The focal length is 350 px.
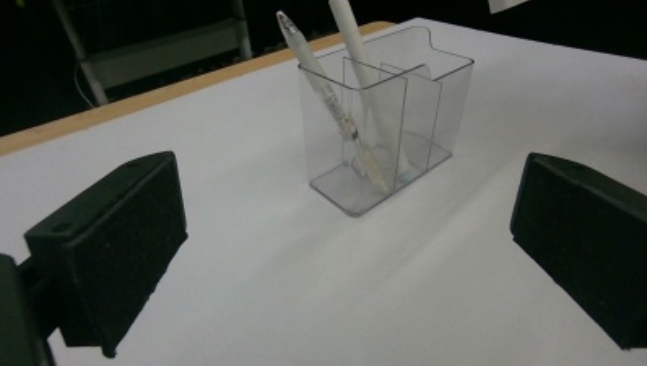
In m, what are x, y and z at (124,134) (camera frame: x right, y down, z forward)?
(-0.215, -0.053, 0.376)

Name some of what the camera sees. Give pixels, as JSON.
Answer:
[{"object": "clear plastic organizer", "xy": [384, 134]}]

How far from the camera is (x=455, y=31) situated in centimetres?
61.4

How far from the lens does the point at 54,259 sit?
54mm

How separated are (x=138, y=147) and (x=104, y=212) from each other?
32.8cm

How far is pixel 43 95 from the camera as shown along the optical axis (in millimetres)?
1461

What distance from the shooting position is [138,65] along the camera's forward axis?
1.615m

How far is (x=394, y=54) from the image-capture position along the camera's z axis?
288mm

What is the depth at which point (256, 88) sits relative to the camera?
1.490 ft

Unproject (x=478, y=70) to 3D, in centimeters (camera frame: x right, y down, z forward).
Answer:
(20.8, -15.1, 47.2)

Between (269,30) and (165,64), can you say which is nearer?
(165,64)

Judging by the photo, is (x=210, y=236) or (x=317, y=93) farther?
(x=210, y=236)

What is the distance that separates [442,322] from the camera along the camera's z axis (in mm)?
194

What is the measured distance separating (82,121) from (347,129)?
1.288 ft

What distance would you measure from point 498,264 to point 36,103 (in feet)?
6.105

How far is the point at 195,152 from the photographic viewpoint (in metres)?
0.342

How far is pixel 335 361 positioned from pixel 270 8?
2.611 m

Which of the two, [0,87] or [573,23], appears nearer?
[573,23]
